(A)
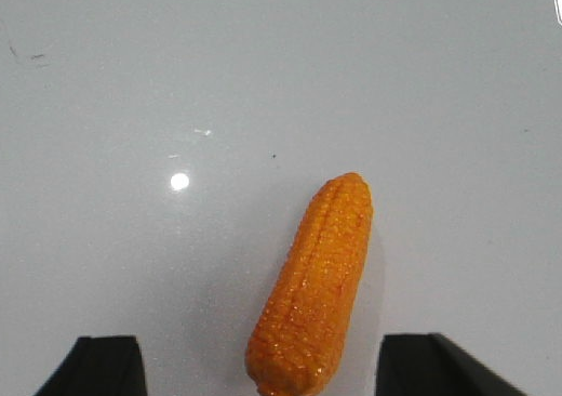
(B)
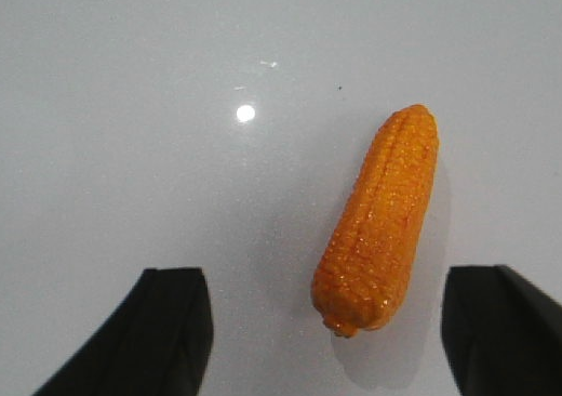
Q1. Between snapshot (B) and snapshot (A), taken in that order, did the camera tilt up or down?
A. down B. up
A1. B.

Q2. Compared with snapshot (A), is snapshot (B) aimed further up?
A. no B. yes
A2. A.

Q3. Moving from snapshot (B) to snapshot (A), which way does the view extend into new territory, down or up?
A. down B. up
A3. B.

